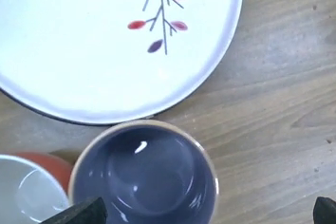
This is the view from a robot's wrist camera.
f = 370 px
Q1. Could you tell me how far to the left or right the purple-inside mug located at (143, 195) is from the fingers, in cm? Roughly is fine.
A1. Just about 6 cm to the left.

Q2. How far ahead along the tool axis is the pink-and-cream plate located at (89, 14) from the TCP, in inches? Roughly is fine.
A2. The pink-and-cream plate located at (89, 14): 7 in.

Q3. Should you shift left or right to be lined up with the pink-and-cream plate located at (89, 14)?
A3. Confirmed: left.

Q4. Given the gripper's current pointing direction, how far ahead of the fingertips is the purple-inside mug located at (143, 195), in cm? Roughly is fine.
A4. Approximately 10 cm.

